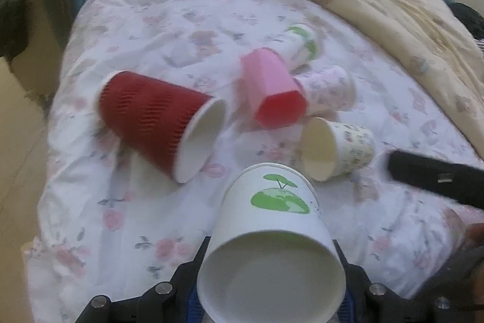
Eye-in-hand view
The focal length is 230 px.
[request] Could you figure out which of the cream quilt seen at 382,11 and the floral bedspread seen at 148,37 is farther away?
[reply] the cream quilt
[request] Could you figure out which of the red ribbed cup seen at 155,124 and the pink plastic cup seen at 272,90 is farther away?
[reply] the pink plastic cup
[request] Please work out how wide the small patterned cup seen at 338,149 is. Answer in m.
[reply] 0.087 metres
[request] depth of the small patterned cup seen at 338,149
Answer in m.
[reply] 0.221 metres
